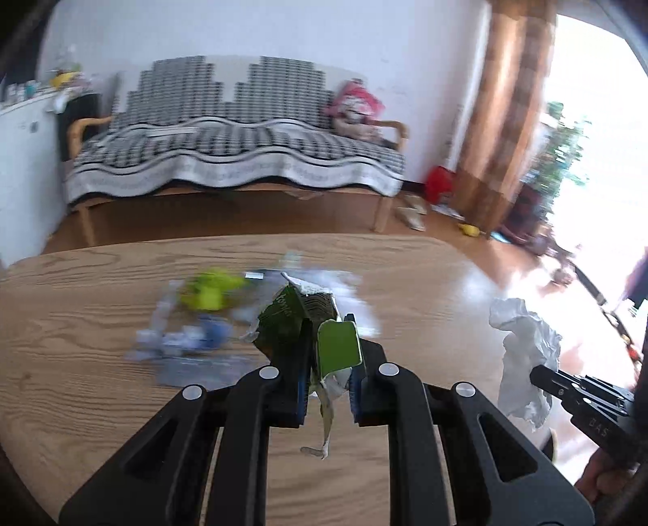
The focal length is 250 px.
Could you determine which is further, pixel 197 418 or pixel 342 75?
pixel 342 75

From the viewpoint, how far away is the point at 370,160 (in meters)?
1.094

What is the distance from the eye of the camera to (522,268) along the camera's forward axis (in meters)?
1.590

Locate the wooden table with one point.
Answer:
[81, 324]

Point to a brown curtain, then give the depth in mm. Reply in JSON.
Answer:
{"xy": [502, 121], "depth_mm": 1431}

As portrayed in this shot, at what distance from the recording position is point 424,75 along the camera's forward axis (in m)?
1.515

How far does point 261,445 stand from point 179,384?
0.769ft

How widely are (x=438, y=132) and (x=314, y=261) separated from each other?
2.215m

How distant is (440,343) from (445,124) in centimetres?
233.3

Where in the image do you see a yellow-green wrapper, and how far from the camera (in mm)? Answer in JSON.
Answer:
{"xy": [211, 291], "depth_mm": 274}

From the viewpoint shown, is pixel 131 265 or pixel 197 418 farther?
pixel 131 265

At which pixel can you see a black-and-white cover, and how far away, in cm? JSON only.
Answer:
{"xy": [235, 138], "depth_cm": 90.9}

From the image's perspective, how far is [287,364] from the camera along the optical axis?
0.263ft

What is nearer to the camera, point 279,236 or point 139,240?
point 279,236

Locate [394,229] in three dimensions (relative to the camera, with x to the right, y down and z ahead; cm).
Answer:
(45.4, -21.5, 156.3)

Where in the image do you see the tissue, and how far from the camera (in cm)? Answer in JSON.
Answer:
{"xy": [527, 352], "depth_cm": 16.7}

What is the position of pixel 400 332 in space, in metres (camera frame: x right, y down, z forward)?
(0.109, 0.101, 0.335)

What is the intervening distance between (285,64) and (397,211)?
4.257 feet

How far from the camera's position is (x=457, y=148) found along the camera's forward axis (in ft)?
6.595

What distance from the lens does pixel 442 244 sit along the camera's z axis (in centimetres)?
57.4

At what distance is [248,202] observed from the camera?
1481 millimetres

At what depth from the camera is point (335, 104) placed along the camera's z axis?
1.299 metres

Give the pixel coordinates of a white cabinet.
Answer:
[20, 170]
